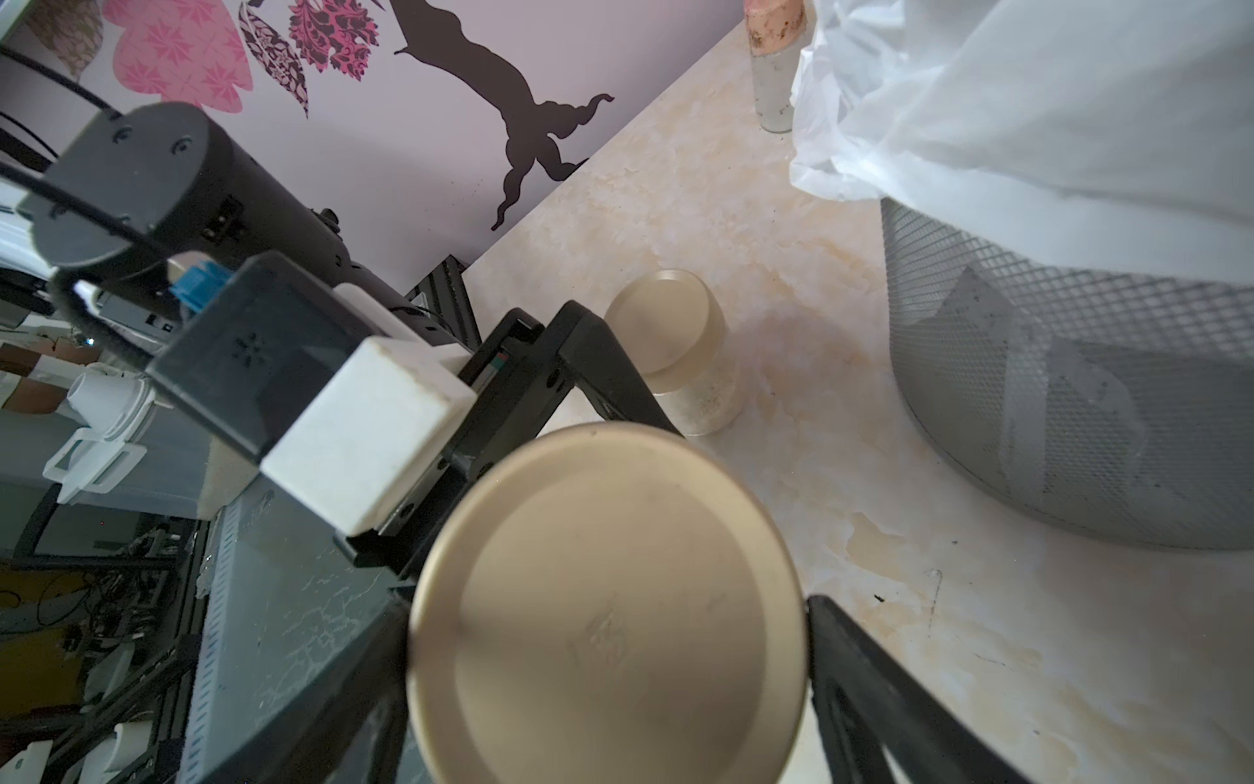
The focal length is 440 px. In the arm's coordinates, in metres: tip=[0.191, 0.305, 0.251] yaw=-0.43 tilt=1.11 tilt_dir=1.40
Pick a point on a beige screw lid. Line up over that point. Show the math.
Beige screw lid: pixel (596, 517)
Spot straight below the gripper: (614, 627)
Error right in the picture ~ 0.004 m
Error up in the picture ~ 0.018 m
Picture right, in the arm's axes = (cos(yaw), sin(yaw)) = (cos(-0.43), sin(-0.43)) = (0.909, -0.417)
Picture up, in the arm's axes = (-sin(yaw), cos(yaw)) = (0.417, 0.909)
Move = error right * picture right + error up * picture up = 0.004 * (0.909, -0.417) + 0.018 * (0.417, 0.909) = (0.011, 0.015) m
Target = tip + move = (0.191, 0.305) + (0.011, 0.015) = (0.202, 0.320) m
Length of the move = sqrt(0.011**2 + 0.015**2) = 0.019 m
Lined up before moving (within 0.02 m)? 0.019 < 0.02, so yes
